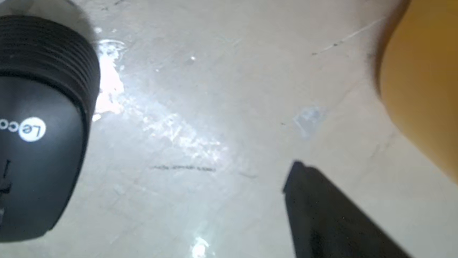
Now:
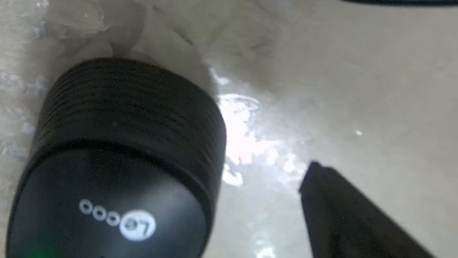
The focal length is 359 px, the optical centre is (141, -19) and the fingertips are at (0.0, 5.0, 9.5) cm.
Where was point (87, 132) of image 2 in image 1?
out of view
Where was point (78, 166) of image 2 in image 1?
out of view
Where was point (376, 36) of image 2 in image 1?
out of view
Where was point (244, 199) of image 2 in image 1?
[122, 120]
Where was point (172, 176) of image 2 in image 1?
[55, 90]
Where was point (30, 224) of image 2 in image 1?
out of view
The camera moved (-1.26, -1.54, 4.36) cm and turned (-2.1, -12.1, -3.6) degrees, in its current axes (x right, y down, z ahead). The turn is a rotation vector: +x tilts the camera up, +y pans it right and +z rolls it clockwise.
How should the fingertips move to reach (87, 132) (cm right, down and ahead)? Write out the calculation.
Match in image 1: out of view, so can't triangulate
Estimated depth: about 9.2 cm
Right of the camera: about -1.4 cm
Down from the camera: about 3.6 cm
From the fingertips = (right, down, depth) - fingertips = (-1.4, 3.6, 9.2) - (0.0, 5.0, 9.5) = (-1.4, -1.4, -0.3) cm
Between the fingers? maybe
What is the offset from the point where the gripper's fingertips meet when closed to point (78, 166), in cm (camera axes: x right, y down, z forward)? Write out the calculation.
Match in image 1: out of view, so can't triangulate
Estimated depth: about 9.3 cm
Right of the camera: about -1.6 cm
Down from the camera: about 4.5 cm
From the fingertips = (right, down, depth) - fingertips = (-1.6, 4.5, 9.3) - (0.0, 5.0, 9.5) = (-1.6, -0.5, -0.2) cm
Between the fingers? yes
